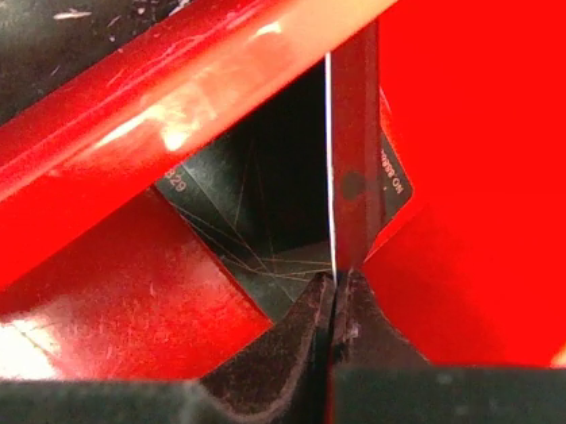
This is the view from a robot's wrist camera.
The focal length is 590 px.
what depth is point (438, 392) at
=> approximately 1.3 inches
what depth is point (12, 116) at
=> approximately 5.4 inches
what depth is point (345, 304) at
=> approximately 4.5 inches
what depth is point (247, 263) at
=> approximately 6.7 inches
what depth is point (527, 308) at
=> approximately 5.9 inches
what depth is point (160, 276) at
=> approximately 6.3 inches
